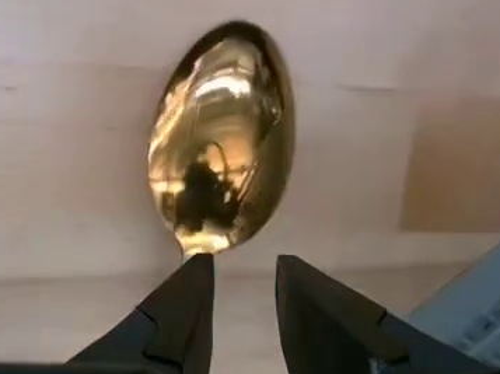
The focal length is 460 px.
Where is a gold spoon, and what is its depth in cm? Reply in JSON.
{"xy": [219, 137], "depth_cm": 13.0}
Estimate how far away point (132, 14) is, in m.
0.12
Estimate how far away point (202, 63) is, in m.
0.13
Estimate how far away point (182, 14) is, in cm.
12.7
